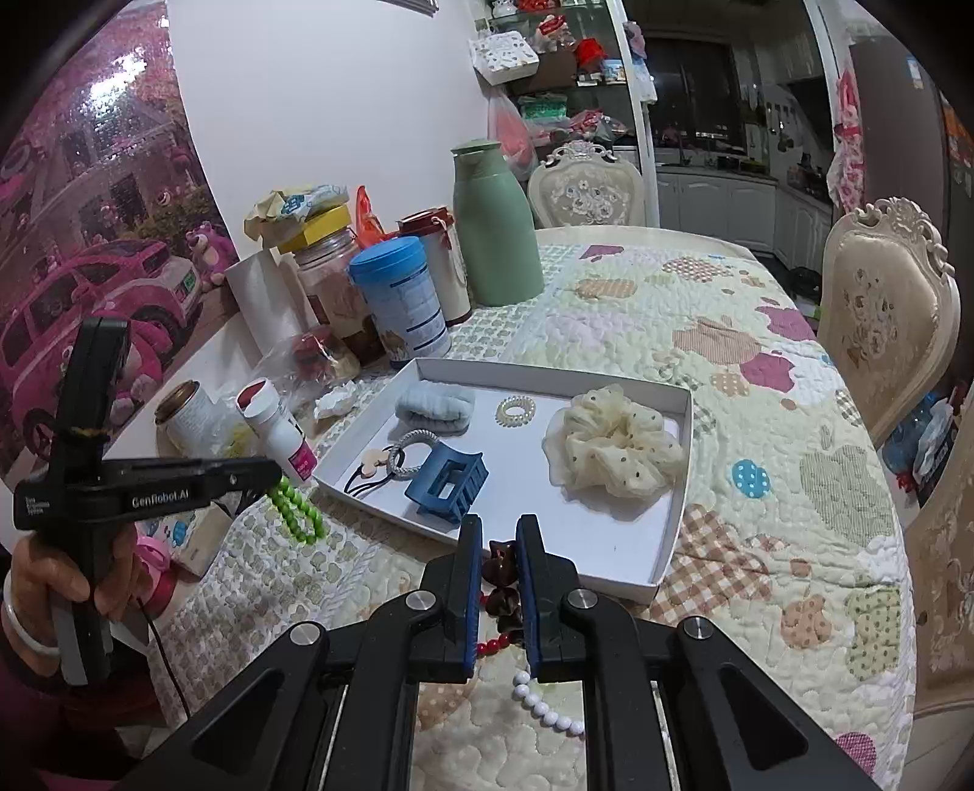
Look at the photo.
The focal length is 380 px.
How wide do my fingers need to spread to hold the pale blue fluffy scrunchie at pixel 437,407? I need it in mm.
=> 53 millimeters.
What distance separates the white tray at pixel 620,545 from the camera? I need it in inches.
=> 10.5 inches.
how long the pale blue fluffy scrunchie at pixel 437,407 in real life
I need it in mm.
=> 81 millimeters.
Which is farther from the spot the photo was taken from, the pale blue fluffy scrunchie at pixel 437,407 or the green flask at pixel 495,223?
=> The green flask.
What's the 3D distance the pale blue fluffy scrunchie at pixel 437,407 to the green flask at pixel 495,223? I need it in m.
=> 0.333 meters.
